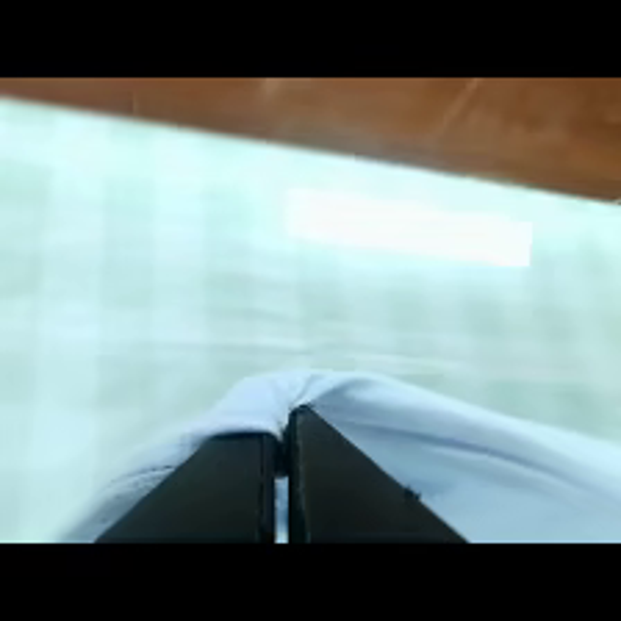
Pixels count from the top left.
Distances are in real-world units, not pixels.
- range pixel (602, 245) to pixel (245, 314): 39.7 centimeters
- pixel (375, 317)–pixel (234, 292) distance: 12.0 centimeters
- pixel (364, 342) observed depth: 53.5 centimeters
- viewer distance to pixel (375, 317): 54.9 centimeters
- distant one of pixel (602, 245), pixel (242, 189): pixel (602, 245)
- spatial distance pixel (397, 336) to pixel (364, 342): 3.2 centimeters
